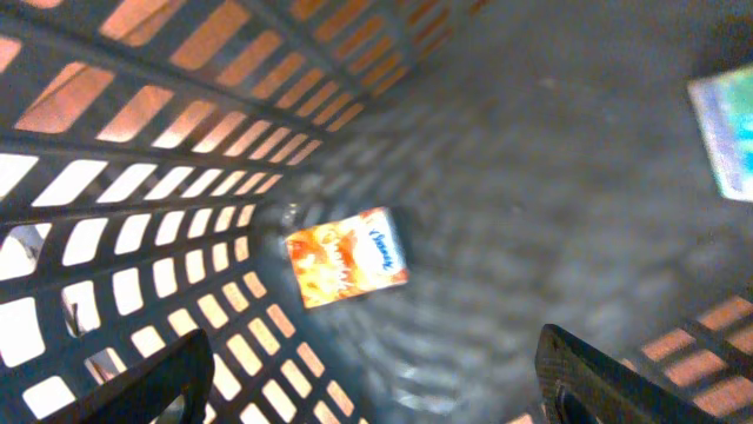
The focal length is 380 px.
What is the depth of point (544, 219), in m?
0.258
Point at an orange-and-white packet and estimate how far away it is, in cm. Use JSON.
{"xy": [346, 252], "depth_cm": 26.4}
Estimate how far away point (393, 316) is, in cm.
28.6
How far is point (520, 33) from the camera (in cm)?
24.7
